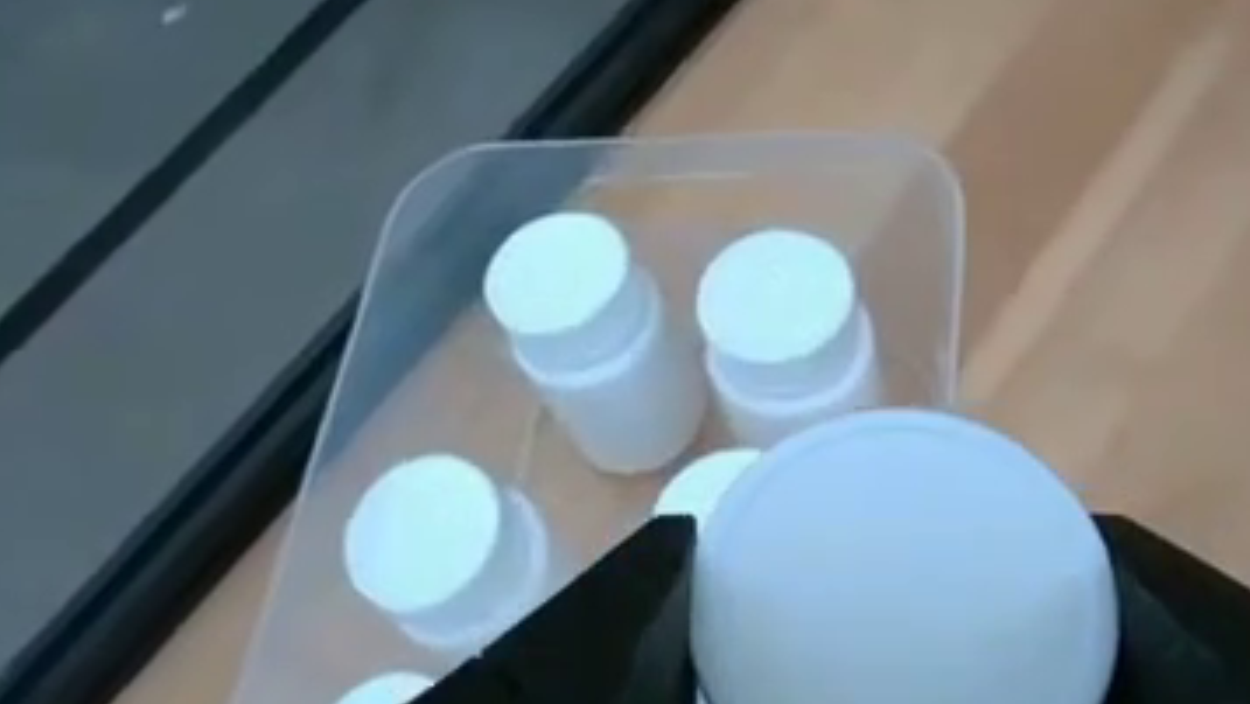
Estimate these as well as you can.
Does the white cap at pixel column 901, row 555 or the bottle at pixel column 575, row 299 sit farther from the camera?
the bottle

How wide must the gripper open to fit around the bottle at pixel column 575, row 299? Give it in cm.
approx. 3.6 centimetres

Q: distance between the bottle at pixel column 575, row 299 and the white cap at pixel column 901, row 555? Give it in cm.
approx. 17.7 centimetres

